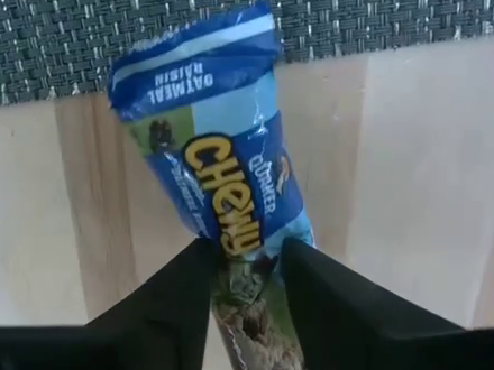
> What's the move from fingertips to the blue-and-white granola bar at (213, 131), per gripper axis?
The move is 11mm left, 39mm up and 15mm back.
